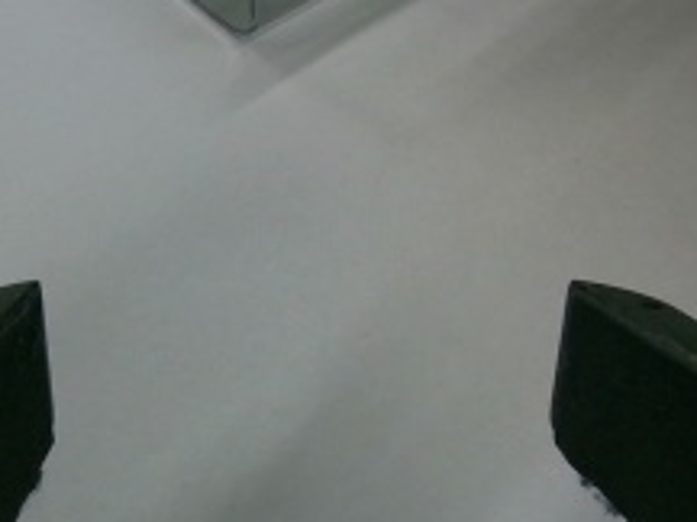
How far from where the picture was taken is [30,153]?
19.8 cm

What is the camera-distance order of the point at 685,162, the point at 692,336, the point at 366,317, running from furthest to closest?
the point at 685,162 > the point at 366,317 > the point at 692,336

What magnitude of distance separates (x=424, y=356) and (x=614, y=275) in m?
0.056

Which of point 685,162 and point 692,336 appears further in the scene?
point 685,162

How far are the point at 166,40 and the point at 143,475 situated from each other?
14.6 cm

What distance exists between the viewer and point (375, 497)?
15.3 centimetres

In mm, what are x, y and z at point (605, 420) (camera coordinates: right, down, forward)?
(30, 19, 88)

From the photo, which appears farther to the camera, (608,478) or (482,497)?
(482,497)

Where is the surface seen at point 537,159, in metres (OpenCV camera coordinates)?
(0.053, -0.029, 0.212)

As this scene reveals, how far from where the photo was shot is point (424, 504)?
6.05 inches

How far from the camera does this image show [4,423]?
0.078 meters

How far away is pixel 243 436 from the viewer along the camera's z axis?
0.517 ft

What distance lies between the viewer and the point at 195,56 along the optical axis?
226mm

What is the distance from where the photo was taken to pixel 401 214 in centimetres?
19.7

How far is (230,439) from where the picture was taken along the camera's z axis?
0.515ft

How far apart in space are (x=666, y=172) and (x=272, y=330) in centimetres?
12.2

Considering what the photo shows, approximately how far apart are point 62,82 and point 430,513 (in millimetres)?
168

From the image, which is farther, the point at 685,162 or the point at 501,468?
the point at 685,162

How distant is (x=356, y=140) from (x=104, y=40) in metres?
0.094

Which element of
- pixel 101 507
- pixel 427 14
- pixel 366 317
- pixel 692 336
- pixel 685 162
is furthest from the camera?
pixel 427 14

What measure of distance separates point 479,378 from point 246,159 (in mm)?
89

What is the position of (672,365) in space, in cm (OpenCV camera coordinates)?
(3.2, 1.1, 7.5)

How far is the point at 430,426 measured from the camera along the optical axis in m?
0.163
